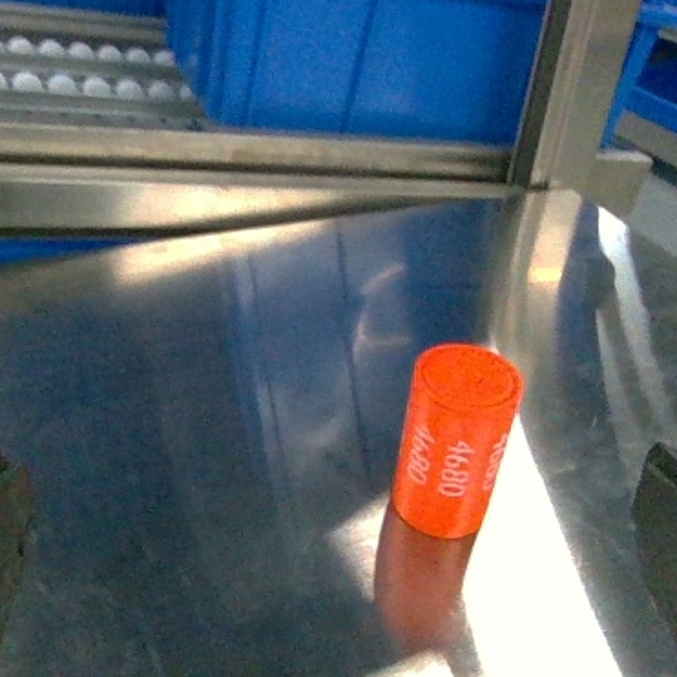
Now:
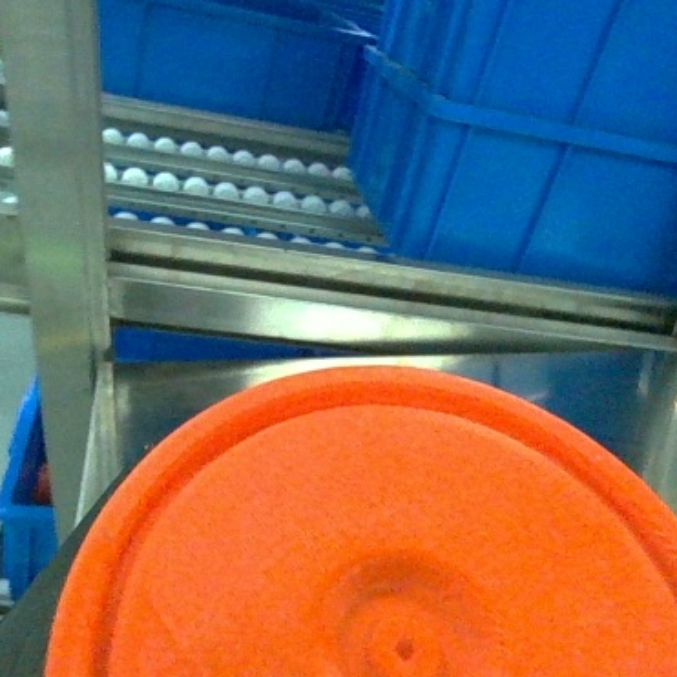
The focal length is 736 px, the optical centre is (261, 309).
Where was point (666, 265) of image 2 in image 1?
[497, 112]
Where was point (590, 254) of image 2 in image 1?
[419, 107]
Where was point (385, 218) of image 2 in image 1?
[202, 91]
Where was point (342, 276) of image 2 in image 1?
[151, 152]
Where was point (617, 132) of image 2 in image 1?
out of view
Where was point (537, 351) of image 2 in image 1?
[374, 211]
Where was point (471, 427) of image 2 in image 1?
moved
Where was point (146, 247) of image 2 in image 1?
out of view
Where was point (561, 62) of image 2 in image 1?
out of view
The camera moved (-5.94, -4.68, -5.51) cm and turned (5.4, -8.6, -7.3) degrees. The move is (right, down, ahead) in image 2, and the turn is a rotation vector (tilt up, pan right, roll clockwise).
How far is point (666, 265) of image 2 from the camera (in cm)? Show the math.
Same point in image 1: (497, 112)
Lens distortion: small
With the camera's turn undone = (497, 112) rotated by (-5.4, 8.6, 7.3) degrees = (640, 214)
Shift in y = 214 - 265 = -51 px
Pixels from centre = 214 - 309 = -95 px
Depth = (focal length * move down - pixels from centre * move ahead) / shift = (736 * (-4.68) - (-95) * (-5.51)) / (-51) = (-3444.48 - 523.45) / (-51) = -3967.93 / (-51) = 77.8 cm
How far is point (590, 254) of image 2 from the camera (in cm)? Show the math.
Same point in image 1: (419, 107)
Lens distortion: small
With the camera's turn undone = (419, 107) rotated by (-5.4, 8.6, 7.3) degrees = (556, 201)
Shift in y = 201 - 254 = -53 px
Pixels from centre = 201 - 309 = -108 px
Depth = (focal length * move down - pixels from centre * move ahead) / shift = (736 * (-4.68) - (-108) * (-5.51)) / (-53) = (-3444.48 - 595.08) / (-53) = -4039.56 / (-53) = 76.2 cm
